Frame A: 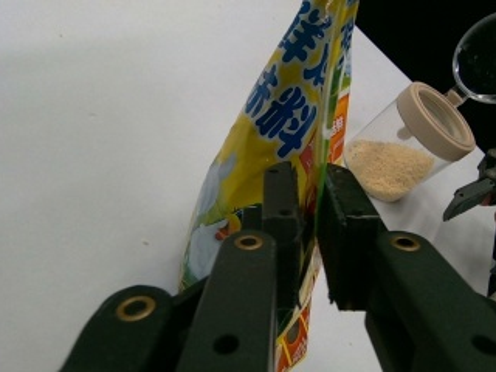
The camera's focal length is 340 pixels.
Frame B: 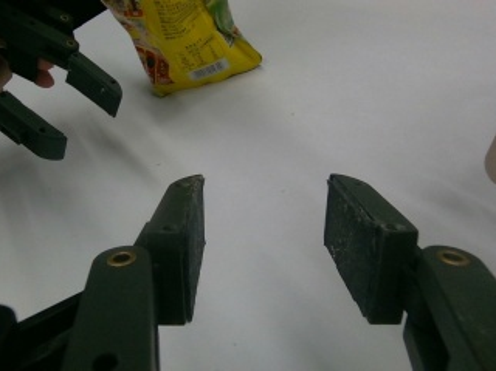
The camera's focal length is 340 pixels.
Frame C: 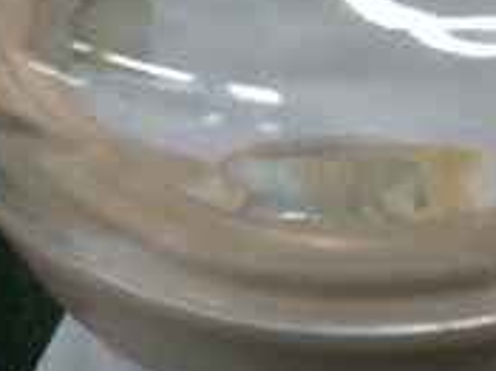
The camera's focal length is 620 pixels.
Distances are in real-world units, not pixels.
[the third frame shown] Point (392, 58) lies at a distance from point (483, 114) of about 3 centimetres.
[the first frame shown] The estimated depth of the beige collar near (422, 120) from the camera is 26 centimetres.
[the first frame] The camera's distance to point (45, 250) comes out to 17 centimetres.
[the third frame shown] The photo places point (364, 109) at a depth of 17 centimetres.
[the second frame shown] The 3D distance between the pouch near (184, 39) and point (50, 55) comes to 9 centimetres.
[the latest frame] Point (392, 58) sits 18 centimetres from the camera.
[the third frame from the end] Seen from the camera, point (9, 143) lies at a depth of 19 centimetres.
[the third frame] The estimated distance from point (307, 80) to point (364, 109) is 2 centimetres.
